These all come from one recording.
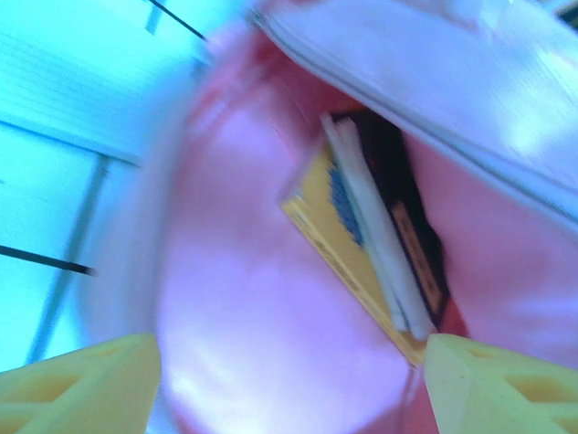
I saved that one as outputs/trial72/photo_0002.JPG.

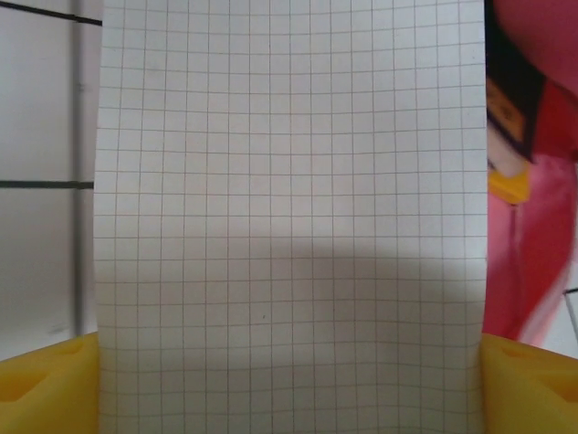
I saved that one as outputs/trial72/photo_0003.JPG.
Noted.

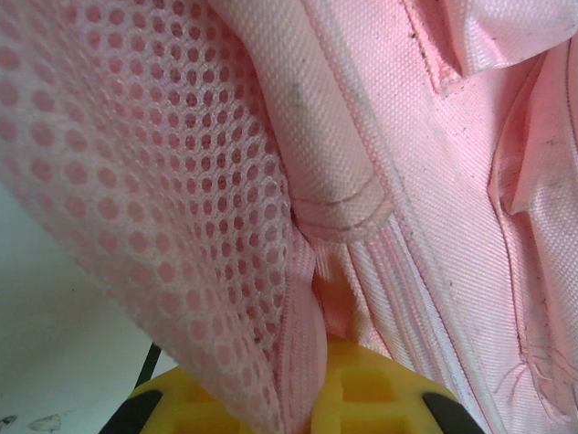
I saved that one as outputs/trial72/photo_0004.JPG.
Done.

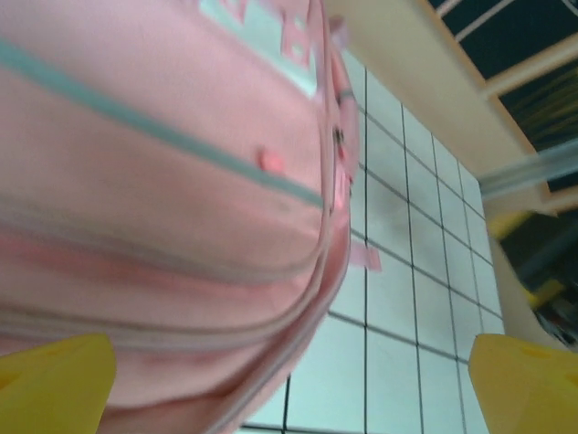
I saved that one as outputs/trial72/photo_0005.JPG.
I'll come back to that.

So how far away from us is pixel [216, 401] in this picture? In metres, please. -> 0.170
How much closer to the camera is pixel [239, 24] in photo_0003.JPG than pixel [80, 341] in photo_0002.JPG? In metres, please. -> 0.099
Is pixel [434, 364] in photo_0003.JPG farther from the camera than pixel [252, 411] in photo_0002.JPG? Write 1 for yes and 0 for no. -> 0
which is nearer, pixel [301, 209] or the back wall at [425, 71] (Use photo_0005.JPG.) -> pixel [301, 209]
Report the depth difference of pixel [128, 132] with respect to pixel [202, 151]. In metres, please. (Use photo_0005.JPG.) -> -0.023
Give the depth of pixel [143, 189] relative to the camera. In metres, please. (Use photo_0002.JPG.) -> 0.214
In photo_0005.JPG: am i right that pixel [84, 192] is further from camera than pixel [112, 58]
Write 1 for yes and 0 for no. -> 0
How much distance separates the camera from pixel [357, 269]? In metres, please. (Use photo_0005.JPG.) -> 0.393
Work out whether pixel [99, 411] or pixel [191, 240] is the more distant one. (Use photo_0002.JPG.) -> pixel [191, 240]
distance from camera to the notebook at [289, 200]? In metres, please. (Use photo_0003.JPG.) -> 0.075
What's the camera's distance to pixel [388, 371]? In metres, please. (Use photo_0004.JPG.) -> 0.071
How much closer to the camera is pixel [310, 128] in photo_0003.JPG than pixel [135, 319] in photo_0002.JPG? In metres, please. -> 0.110
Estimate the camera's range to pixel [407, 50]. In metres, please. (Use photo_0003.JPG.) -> 0.077
